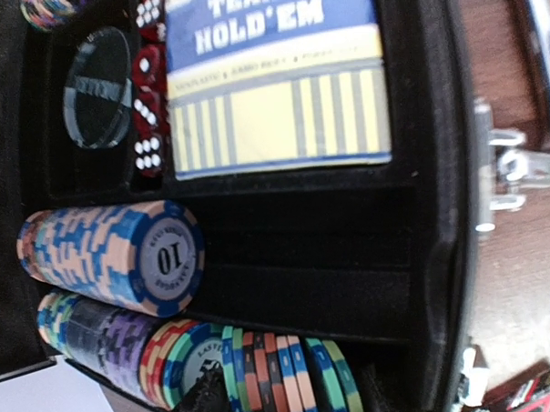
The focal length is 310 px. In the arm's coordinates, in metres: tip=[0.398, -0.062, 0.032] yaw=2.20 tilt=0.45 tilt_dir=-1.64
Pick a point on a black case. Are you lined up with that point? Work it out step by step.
Black case: at (427, 236)
Where the gripper would land: (292, 383)
Offset right in the image ~ 0.036 m
Offset up in the image ~ 0.054 m
Image right, in the arm's axes = (cos(yaw), sin(yaw)) = (cos(2.20), sin(2.20)) = (-0.589, 0.808)
Image up, in the arm's axes = (-sin(yaw), cos(yaw)) = (-0.808, -0.589)
Move = offset right * image right + offset up * image up = 0.036 * (-0.589, 0.808) + 0.054 * (-0.808, -0.589) = (-0.065, -0.003) m
Goal = tip + move = (0.398, -0.062) + (-0.065, -0.003) = (0.333, -0.065) m
Distance to move = sqrt((-0.065)**2 + (-0.003)**2) = 0.065 m
Lined up (within 0.02 m)? 0.065 >= 0.02, so no
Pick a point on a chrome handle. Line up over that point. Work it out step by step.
Chrome handle: at (541, 100)
Where the gripper would land: (292, 383)
Offset right in the image ~ 0.077 m
Offset up in the image ~ 0.094 m
Image right, in the arm's axes = (cos(yaw), sin(yaw)) = (cos(2.20), sin(2.20)) = (-0.589, 0.808)
Image up, in the arm's axes = (-sin(yaw), cos(yaw)) = (-0.808, -0.589)
Move = offset right * image right + offset up * image up = 0.077 * (-0.589, 0.808) + 0.094 * (-0.808, -0.589) = (-0.121, 0.007) m
Goal = tip + move = (0.398, -0.062) + (-0.121, 0.007) = (0.277, -0.055) m
Distance to move = sqrt((-0.121)**2 + 0.007**2) = 0.121 m
Lined up before the move (within 0.02 m)? 0.121 >= 0.02, so no
